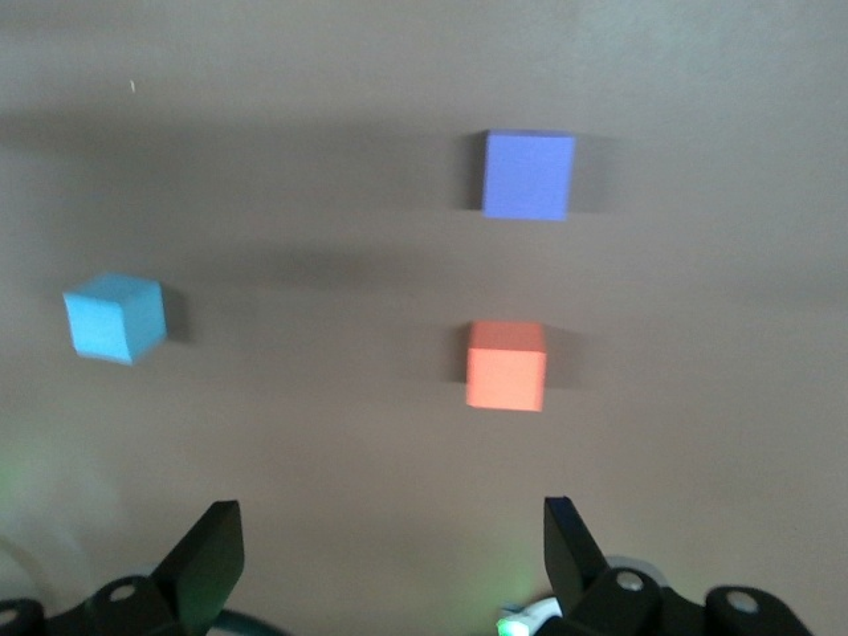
Of the left or right border of the picture, which does the blue block at (118, 318) sit nearer to?
A. right
B. left
-> B. left
Say the blue block at (118, 318) is blown leftward. Does it drift toward the edge or the middle of the image?
A. the middle
B. the edge
-> B. the edge
